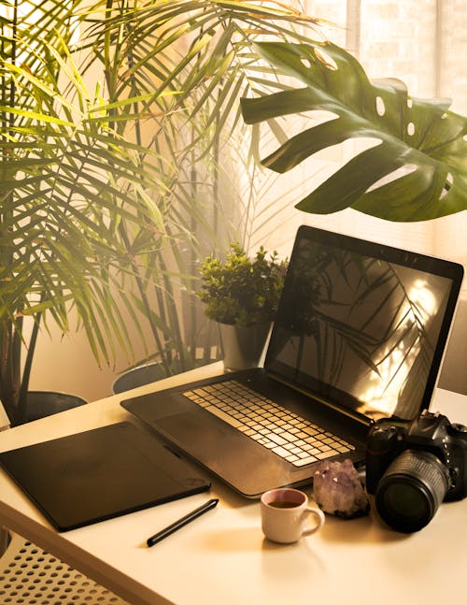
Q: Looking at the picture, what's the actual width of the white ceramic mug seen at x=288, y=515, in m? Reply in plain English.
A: The width of the white ceramic mug seen at x=288, y=515 is 0.075 meters.
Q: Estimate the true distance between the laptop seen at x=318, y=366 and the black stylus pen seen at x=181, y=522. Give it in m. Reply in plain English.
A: A string stretched from the laptop seen at x=318, y=366 to the black stylus pen seen at x=181, y=522 would measure 0.428 meters.
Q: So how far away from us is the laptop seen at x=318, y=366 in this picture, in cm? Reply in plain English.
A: Along the camera's viewing axis, the laptop seen at x=318, y=366 is 186.5 centimeters out.
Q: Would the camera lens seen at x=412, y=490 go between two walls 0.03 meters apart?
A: No
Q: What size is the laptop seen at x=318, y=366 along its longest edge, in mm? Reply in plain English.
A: Along its longest axis, the laptop seen at x=318, y=366 measures 458 millimeters.
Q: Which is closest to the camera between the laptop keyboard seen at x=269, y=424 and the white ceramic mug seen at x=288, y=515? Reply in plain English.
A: The laptop keyboard seen at x=269, y=424 and the white ceramic mug seen at x=288, y=515 differ in depth, and the closer of them is the white ceramic mug.
